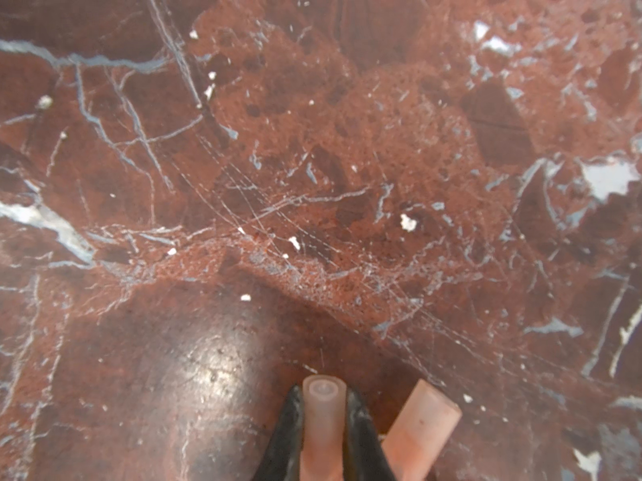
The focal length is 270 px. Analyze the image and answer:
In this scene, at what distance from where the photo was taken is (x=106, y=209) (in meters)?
0.098

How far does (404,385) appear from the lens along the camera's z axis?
0.327 feet

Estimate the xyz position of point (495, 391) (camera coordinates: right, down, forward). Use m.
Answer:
(0.065, 0.053, 0.101)

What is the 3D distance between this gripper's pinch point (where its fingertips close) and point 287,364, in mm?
14

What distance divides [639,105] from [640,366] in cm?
9.2

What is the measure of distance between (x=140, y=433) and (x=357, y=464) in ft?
0.274

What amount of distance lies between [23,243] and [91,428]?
0.220 ft

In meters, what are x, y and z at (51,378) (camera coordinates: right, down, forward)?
(-0.097, 0.047, 0.096)

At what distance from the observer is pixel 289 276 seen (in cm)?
9.9

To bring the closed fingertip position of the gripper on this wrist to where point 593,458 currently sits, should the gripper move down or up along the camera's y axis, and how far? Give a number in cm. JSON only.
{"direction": "down", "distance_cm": 2.5}

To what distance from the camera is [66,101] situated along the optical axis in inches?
3.87

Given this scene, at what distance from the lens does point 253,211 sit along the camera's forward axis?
9.9cm

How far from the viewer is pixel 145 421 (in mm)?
97

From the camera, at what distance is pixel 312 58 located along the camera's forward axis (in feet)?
0.332

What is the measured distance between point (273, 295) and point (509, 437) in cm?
10.1

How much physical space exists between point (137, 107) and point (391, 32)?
98 millimetres

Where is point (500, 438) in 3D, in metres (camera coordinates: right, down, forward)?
(0.067, 0.069, 0.100)

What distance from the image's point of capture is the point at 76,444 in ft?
0.316

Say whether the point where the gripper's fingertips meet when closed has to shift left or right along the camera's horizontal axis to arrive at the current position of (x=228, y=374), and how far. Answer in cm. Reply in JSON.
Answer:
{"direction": "left", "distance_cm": 3.2}

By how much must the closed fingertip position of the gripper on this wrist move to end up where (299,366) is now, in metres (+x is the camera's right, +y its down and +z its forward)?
(-0.006, -0.008, 0.005)

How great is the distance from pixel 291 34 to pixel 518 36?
0.086 m

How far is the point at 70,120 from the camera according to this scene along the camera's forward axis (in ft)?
0.322
